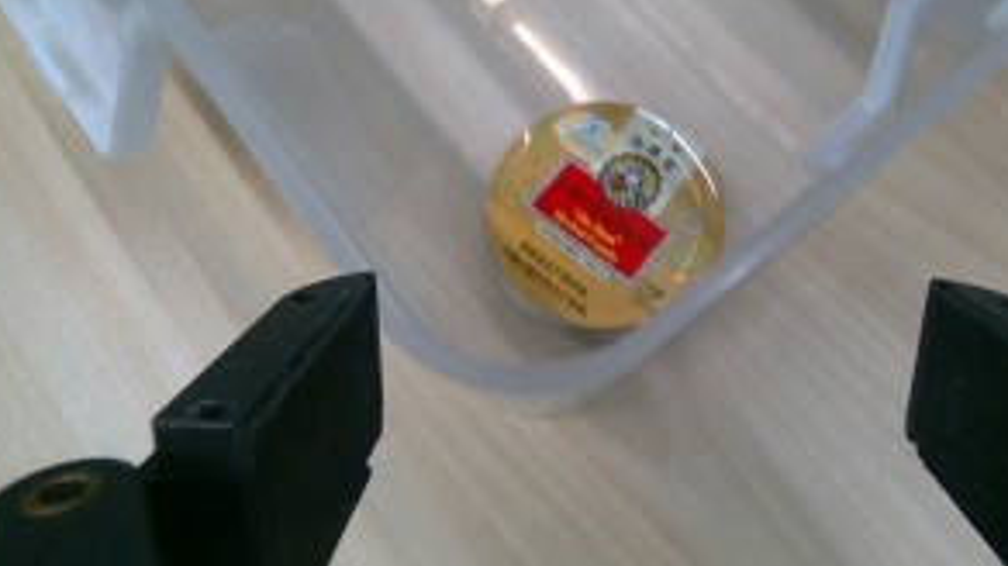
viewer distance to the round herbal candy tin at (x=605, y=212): 21.5 cm.
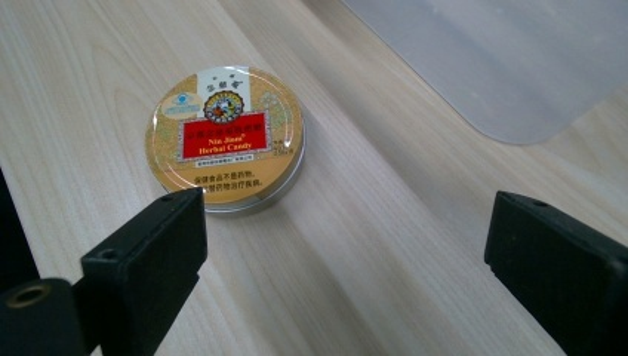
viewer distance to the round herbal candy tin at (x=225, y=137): 13.9 cm.
